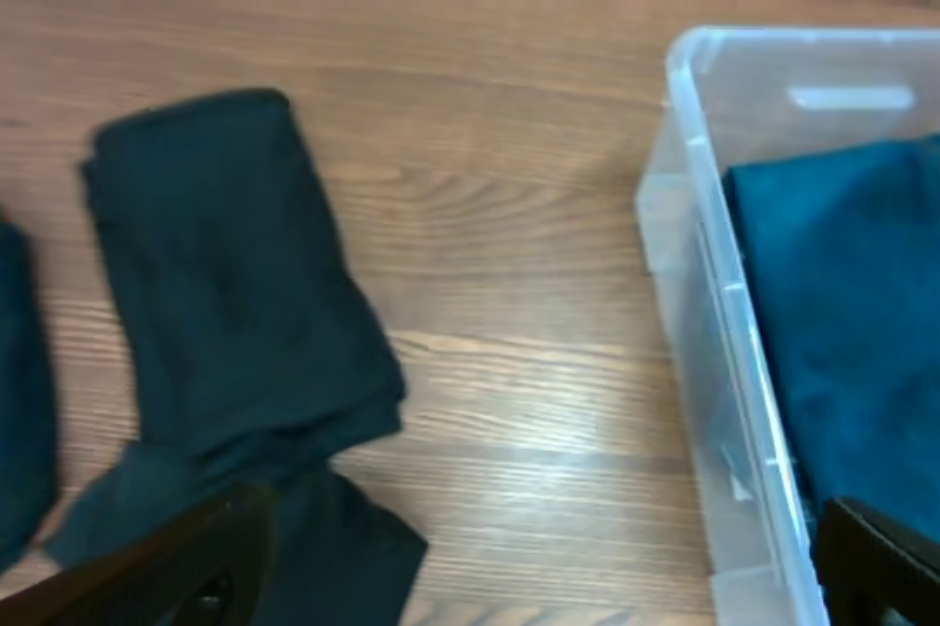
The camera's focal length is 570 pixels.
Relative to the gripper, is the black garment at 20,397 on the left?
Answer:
yes
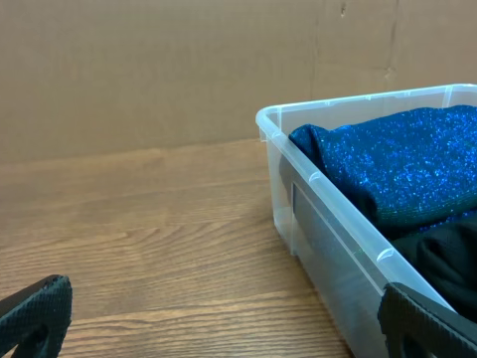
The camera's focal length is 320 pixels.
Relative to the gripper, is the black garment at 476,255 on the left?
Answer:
no
